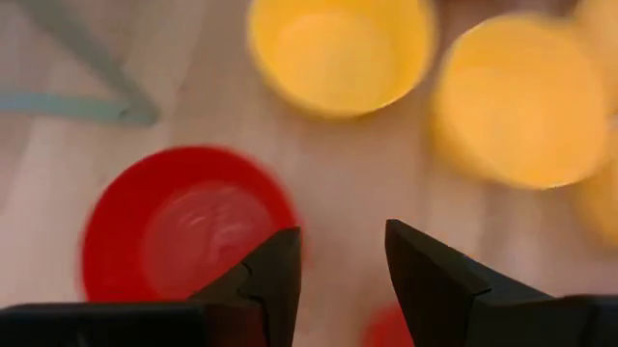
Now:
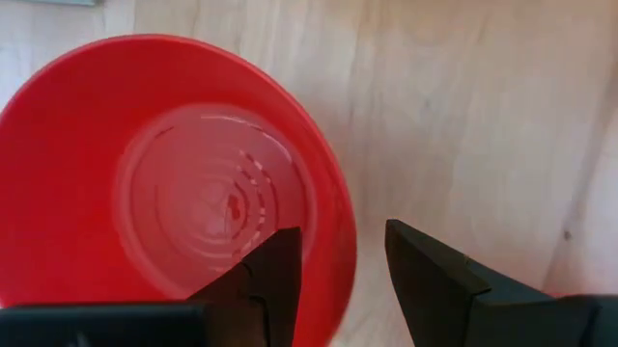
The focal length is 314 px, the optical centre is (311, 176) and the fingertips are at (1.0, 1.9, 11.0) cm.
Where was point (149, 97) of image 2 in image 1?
[183, 180]
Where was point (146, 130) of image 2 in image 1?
[174, 200]
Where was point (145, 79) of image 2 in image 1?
[185, 170]
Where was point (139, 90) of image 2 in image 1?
[180, 176]
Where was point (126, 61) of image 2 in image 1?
[181, 160]
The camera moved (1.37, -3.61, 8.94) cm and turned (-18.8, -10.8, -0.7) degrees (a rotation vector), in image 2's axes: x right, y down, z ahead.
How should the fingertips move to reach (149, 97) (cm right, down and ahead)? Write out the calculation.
In image 1: (183, 180)
Lens distortion: small
Without the rotation = (183, 180) rotated by (18.8, 10.8, 0.7) degrees = (244, 75)
Parallax in x = 244 - 149 = 95 px
Pixels from centre = 244 - 311 = -67 px
Depth = (focal length · move right - pixels from centre · move ahead) / parallax = (314 · 1.37 - (-67) · 8.94) / 95 = (430.18 - (-598.98)) / 95 = 1029.16 / 95 = 10.8 cm
Right of the camera = (x - centre x) · depth / focal length = (149 - 311) · 10.8 / 314 = -5.6 cm
Down from the camera = (y - centre y) · depth / focal length = (97 - 176) · 10.8 / 314 = -2.7 cm
From the fingertips = (right, down, depth) - fingertips = (-5.6, -2.7, 10.8) - (1.0, 1.9, 11.0) = (-6.6, -4.6, -0.2) cm
Would closing now pinch that exact spot? no
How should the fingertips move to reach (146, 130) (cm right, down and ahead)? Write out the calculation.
In image 1: (174, 200)
Lens distortion: small
Without the rotation = (174, 200) rotated by (18.8, 10.8, 0.7) degrees = (238, 95)
Parallax in x = 238 - 146 = 92 px
Pixels from centre = 238 - 311 = -73 px
Depth = (focal length · move right - pixels from centre · move ahead) / parallax = (314 · 1.37 - (-73) · 8.94) / 92 = (430.18 - (-652.62)) / 92 = 1082.8 / 92 = 11.8 cm
Right of the camera = (x - centre x) · depth / focal length = (146 - 311) · 11.8 / 314 = -6.2 cm
Down from the camera = (y - centre y) · depth / focal length = (130 - 176) · 11.8 / 314 = -1.7 cm
From the fingertips = (right, down, depth) - fingertips = (-6.2, -1.7, 11.8) - (1.0, 1.9, 11.0) = (-7.2, -3.6, 0.8) cm
Would closing now pinch that exact spot? no
